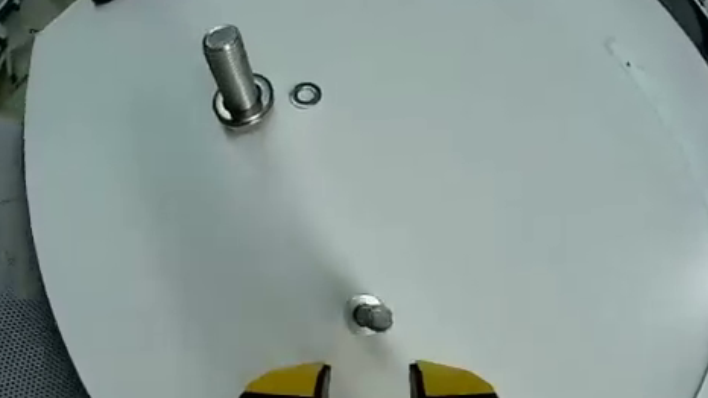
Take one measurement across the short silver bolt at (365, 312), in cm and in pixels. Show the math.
Actual span ≈ 2.3 cm
Opposite edges: (348, 312), (392, 312)
Span in pixels = 392 - 348 = 44 px
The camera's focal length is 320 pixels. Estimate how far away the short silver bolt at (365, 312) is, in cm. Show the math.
Depth = focal length × actual span / span in pixels = 320 × 2.3 / 44 = 16.7 cm
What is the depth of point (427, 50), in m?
0.208
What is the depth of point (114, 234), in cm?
16.6
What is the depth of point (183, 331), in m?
0.156
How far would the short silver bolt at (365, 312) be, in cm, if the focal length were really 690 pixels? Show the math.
Depth = focal length × actual span / span in pixels = 690 × 2.3 / 44 = 36.1 cm
